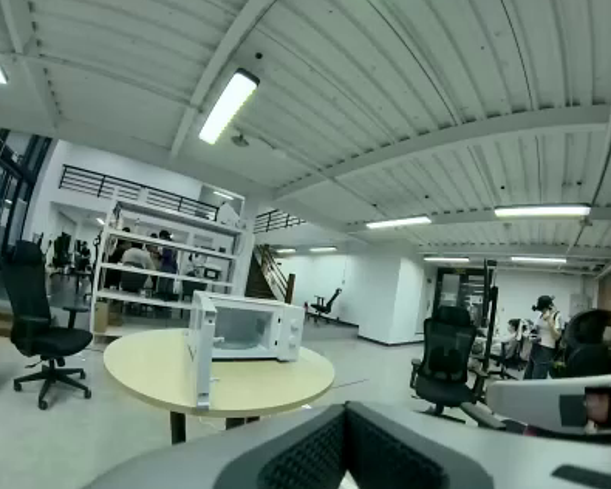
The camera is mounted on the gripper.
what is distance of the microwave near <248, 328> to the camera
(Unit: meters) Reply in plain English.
The distance between the camera and the microwave near <248, 328> comes out to 1.13 m.

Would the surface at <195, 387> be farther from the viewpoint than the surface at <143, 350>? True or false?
False

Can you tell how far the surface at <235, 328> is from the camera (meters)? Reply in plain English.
The distance between the camera and the surface at <235, 328> comes out to 1.11 m.

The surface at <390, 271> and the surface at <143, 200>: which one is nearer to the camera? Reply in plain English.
Checking the surface at <390, 271> against the surface at <143, 200>, the one with less depth is the surface at <143, 200>.

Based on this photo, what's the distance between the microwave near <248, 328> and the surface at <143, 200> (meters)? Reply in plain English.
The estimated distance from the surface at <143, 200> to the microwave near <248, 328> is 2.79 m.

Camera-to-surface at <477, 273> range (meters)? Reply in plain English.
In this image, the depth of the surface at <477, 273> is roughly 4.46 m.

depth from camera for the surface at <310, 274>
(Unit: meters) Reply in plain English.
The surface at <310, 274> sits 6.19 m from the camera.

